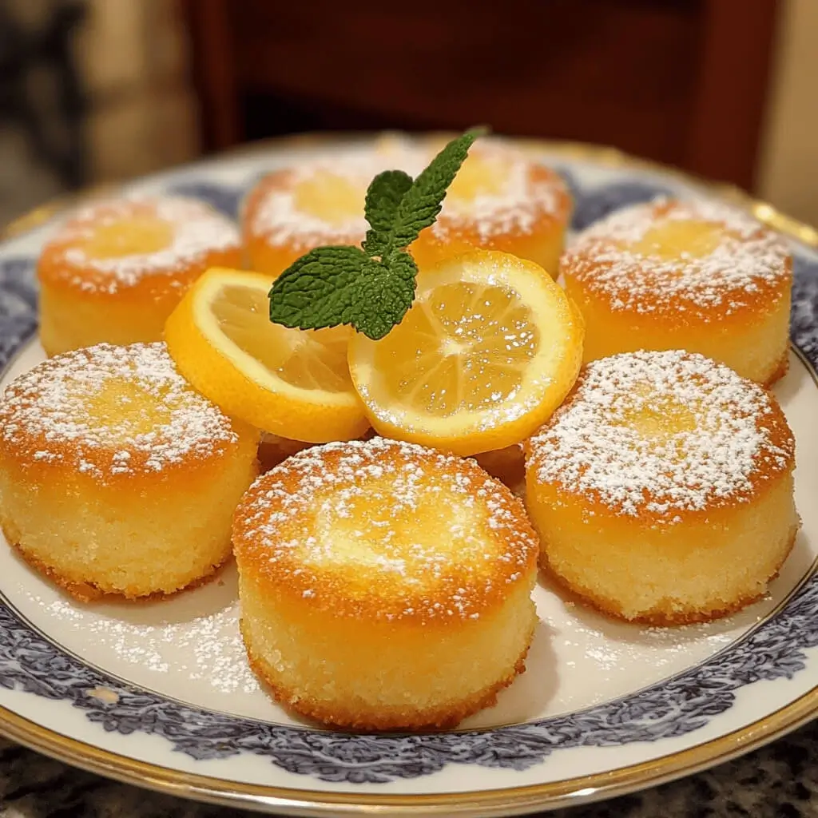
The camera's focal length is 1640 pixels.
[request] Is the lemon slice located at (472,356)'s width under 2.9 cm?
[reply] No
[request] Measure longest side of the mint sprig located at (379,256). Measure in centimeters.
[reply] About 7.0 cm
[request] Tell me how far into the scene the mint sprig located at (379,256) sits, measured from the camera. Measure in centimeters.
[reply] About 43.6 cm
